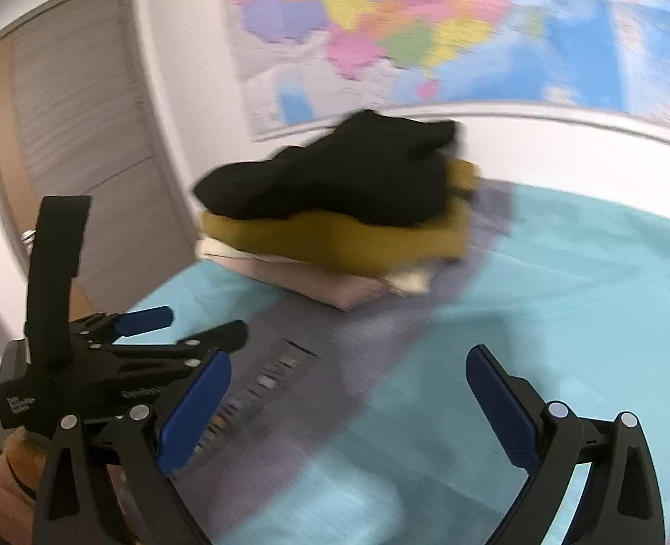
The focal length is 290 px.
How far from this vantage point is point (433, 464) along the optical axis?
0.120 meters

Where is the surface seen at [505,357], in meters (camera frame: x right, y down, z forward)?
(0.111, 0.056, 0.164)

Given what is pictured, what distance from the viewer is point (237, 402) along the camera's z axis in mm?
188

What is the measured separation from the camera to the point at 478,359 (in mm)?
96

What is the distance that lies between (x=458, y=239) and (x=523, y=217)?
14.7 centimetres

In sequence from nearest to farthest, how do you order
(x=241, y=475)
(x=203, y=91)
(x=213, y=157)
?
(x=241, y=475)
(x=203, y=91)
(x=213, y=157)

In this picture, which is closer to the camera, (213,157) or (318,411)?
(318,411)

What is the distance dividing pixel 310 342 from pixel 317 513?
135 mm

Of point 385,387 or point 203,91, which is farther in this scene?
point 203,91

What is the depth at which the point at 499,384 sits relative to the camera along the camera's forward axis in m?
0.078

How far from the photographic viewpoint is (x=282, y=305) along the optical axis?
0.280 metres

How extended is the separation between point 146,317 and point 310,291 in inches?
5.73

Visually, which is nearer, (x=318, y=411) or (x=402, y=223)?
(x=318, y=411)

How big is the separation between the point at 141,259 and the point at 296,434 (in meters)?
1.280

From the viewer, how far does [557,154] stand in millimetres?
258

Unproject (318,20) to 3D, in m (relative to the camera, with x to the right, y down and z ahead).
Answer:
(-0.034, -0.426, 0.363)

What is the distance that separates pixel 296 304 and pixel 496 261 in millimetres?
202

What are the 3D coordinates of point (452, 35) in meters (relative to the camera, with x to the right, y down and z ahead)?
(0.144, -0.298, 0.258)

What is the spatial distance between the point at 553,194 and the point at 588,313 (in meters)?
0.180

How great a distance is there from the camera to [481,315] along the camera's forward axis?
206 mm

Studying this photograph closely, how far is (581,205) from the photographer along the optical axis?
0.248 meters

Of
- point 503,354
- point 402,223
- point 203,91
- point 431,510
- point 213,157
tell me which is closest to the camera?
point 431,510

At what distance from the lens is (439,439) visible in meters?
0.132
